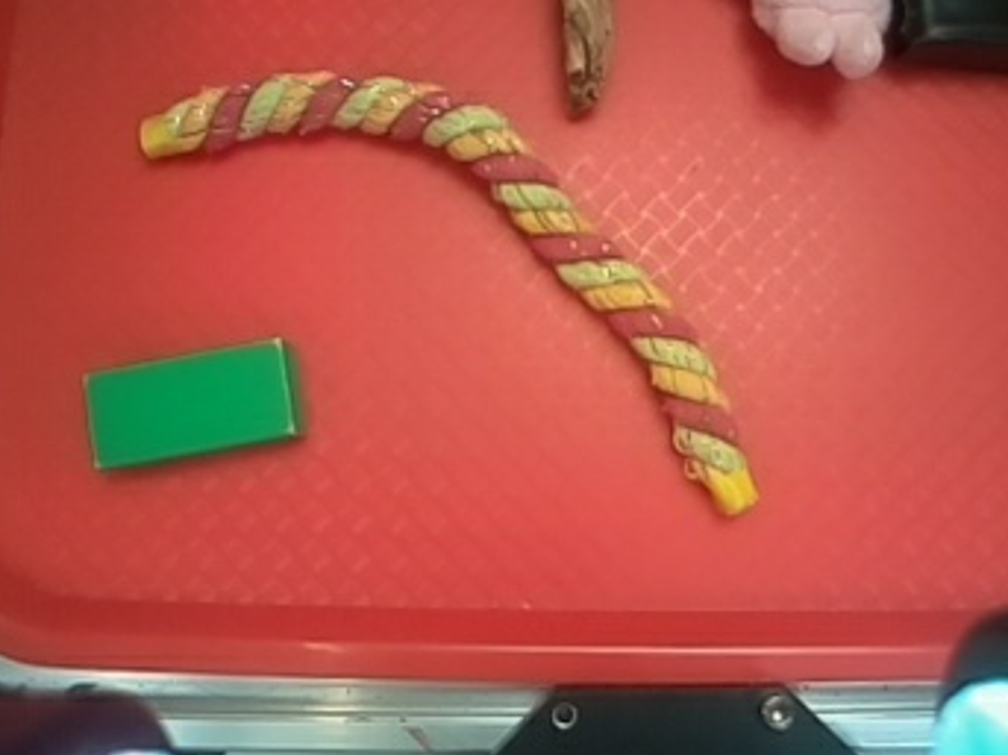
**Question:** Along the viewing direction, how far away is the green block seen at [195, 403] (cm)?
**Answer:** 27.3 cm

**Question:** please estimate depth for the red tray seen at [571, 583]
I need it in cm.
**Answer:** 27.9 cm

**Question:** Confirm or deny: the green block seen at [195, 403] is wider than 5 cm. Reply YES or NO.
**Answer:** NO

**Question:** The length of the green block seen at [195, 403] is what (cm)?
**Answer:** 6.2 cm

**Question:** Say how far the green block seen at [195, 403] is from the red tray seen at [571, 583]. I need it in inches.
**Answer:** 4.7 in

